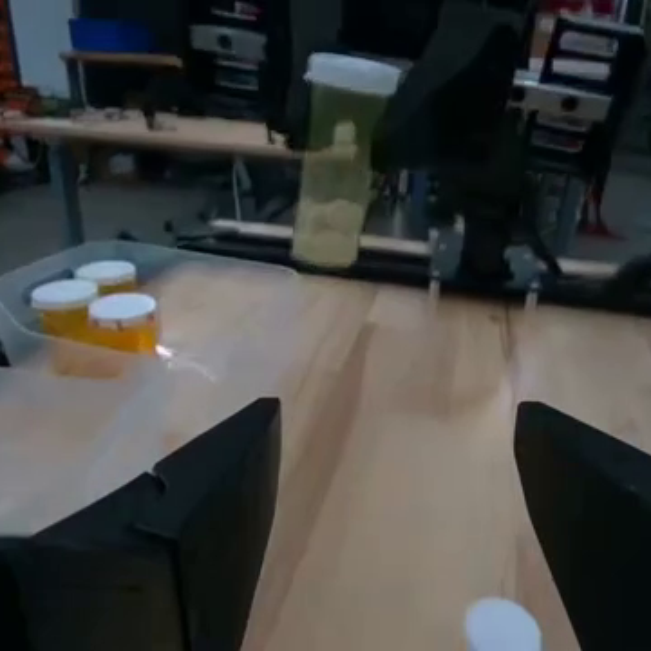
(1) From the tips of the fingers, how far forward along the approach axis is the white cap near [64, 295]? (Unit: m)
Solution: 0.306 m
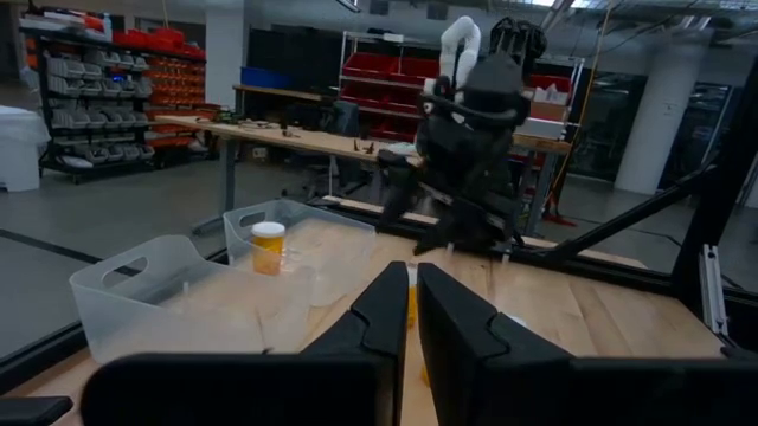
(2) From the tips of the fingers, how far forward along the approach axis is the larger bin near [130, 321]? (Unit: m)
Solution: 0.184 m
